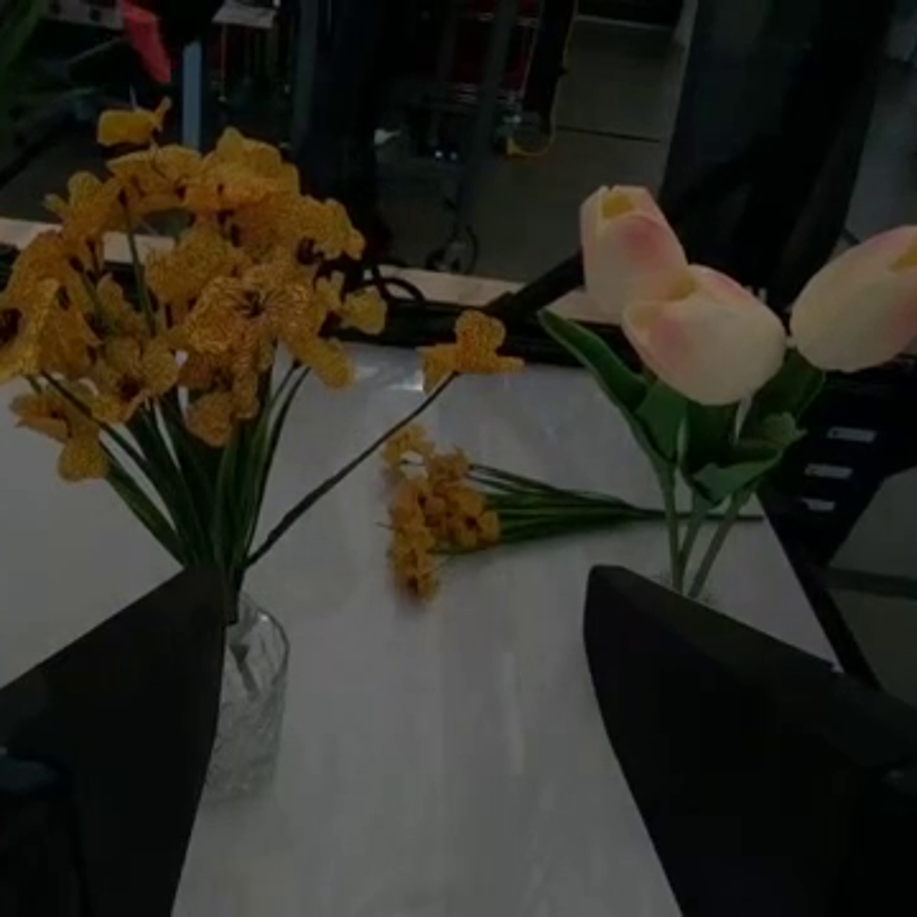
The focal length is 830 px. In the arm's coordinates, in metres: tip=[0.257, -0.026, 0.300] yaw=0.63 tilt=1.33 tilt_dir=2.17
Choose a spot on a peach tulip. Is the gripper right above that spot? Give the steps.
Peach tulip: pixel (869, 301)
Going straight down, the gripper lands: below the picture
Offset right in the picture ≈ 0.133 m
Offset up in the picture ≈ 0.128 m
Picture right, in the arm's axes = (cos(yaw), sin(yaw)) = (cos(0.63), sin(0.63)) = (0.808, 0.589)
Picture up, in the arm's axes = (-sin(yaw), cos(yaw)) = (-0.589, 0.808)
Move = offset right × picture right + offset up × picture up = 0.133 × (0.808, 0.589) + 0.128 × (-0.589, 0.808) = (0.032, 0.182) m
New position = tip + move = (0.257, -0.026) + (0.032, 0.182) = (0.289, 0.156) m
Length of the move = √(0.032² + 0.182²) = 0.185 m
Lined up (within 0.02 m)? 0.185 ≥ 0.02, so no
